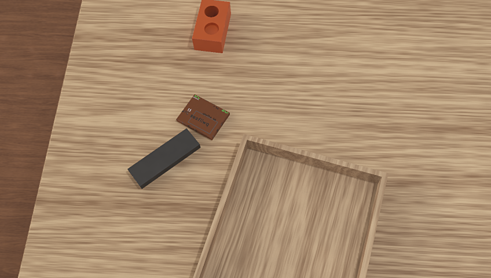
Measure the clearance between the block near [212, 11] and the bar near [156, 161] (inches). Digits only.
4.6
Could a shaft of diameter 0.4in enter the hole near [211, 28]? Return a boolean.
True
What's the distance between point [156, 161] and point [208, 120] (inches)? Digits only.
3.2
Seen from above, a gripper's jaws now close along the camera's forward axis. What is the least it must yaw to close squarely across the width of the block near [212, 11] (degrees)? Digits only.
81
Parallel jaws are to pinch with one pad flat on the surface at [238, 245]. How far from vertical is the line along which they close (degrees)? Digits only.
0
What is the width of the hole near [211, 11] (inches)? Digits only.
0.7
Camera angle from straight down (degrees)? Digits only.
25
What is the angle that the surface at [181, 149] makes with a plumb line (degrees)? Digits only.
90
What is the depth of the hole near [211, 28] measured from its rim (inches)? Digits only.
0.2
